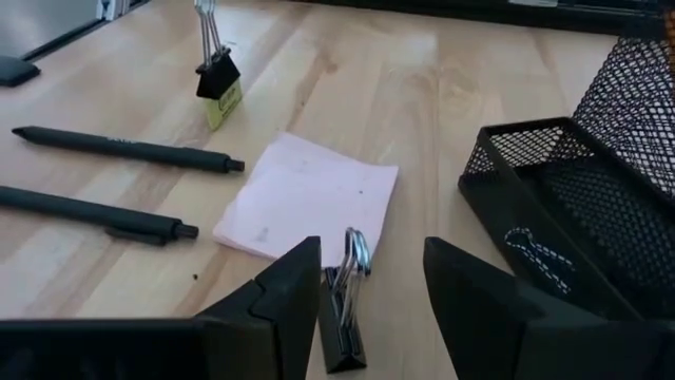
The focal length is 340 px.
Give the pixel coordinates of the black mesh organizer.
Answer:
(571, 211)

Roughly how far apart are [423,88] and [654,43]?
14.8 cm

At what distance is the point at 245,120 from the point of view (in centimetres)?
22.8

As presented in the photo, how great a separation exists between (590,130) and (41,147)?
0.992 feet

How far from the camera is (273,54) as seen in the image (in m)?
0.299

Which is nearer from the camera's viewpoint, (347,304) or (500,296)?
(500,296)

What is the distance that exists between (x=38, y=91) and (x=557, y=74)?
410 millimetres

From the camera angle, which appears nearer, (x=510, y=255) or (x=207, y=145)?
(x=510, y=255)

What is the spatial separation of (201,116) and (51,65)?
155 mm

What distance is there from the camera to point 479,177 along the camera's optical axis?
170 millimetres

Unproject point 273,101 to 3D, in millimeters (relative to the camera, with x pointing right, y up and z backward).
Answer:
(-47, 64, -245)

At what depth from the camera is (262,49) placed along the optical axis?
1.001 ft

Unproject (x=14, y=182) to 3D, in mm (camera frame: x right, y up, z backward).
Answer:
(-175, 5, -182)

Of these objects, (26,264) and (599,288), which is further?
(26,264)

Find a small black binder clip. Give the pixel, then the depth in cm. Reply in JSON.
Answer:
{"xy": [343, 310], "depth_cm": 12.3}

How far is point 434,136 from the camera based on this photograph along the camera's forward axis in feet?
0.728

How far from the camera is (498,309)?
64mm

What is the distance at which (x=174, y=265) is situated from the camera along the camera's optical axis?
15.1cm

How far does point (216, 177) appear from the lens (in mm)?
189
